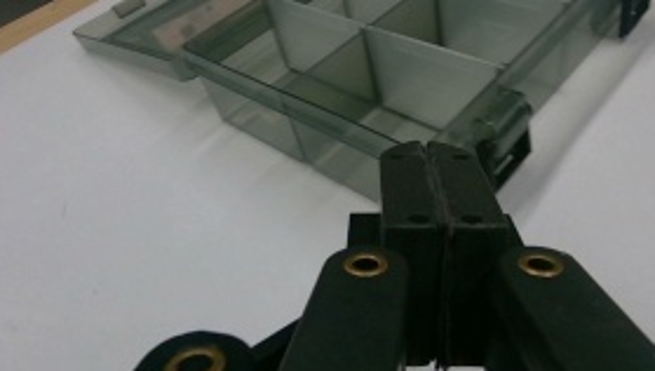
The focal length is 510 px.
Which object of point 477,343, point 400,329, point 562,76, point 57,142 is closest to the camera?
point 400,329

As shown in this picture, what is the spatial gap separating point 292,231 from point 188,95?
0.119 metres

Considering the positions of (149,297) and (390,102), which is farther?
(390,102)

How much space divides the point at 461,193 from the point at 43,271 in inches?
7.23

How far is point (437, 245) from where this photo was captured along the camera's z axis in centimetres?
8.2

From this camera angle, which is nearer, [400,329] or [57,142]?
[400,329]

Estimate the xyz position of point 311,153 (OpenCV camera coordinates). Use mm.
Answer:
(-6, -13, 207)

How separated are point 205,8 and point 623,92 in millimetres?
253

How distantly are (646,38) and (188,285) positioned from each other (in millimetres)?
231

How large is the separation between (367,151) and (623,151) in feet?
0.333

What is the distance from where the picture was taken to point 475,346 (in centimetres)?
8.6

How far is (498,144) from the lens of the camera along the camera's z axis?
0.546 ft

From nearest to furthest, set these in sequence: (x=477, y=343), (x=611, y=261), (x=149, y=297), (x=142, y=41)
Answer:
(x=477, y=343) → (x=611, y=261) → (x=149, y=297) → (x=142, y=41)

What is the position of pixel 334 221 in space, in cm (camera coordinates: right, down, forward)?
(0.3, 1.4, 19.5)

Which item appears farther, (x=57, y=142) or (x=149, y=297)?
(x=57, y=142)

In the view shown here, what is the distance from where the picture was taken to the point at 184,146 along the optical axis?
249 mm

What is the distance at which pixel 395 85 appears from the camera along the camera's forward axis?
0.216m

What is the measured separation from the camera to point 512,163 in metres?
0.184

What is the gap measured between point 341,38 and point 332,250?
0.311ft

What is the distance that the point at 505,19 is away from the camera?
0.213 metres

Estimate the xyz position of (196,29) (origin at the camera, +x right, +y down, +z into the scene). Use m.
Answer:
(-0.078, -0.093, 0.321)

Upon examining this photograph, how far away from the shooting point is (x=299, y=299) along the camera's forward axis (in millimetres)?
175

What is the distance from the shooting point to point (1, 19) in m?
1.513
